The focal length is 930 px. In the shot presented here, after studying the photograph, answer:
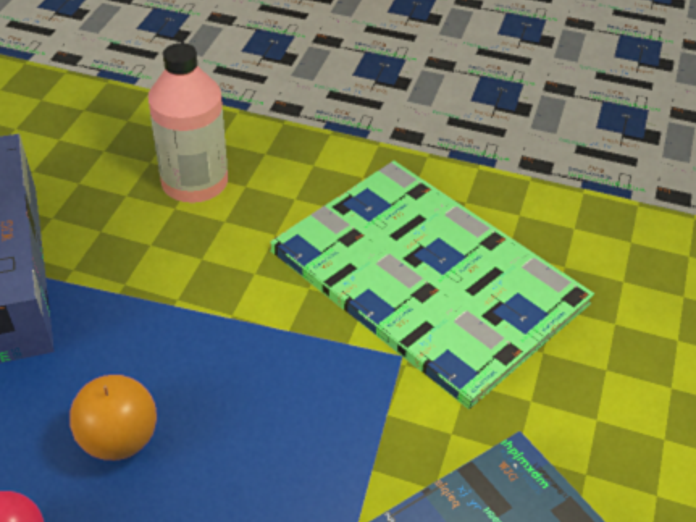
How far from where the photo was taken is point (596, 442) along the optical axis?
73.8 centimetres

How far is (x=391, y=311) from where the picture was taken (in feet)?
2.641

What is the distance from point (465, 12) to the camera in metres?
2.351

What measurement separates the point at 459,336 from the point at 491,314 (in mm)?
39

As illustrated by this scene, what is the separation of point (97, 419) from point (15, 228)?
20.5cm

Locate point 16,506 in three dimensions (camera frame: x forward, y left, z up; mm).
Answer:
(621, 226, -168)

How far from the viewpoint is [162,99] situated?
32.88 inches

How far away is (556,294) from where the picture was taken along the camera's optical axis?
2.705 feet

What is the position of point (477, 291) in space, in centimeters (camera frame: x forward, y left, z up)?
(82.4, -11.3, -2.7)

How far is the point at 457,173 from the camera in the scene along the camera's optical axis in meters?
0.950

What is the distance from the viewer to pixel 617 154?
78.58 inches

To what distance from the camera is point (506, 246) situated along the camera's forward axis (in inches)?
33.97

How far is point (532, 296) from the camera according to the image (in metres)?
0.822

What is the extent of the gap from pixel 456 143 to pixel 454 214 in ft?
3.746

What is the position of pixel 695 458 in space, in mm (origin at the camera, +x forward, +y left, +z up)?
(732, -269, -153)
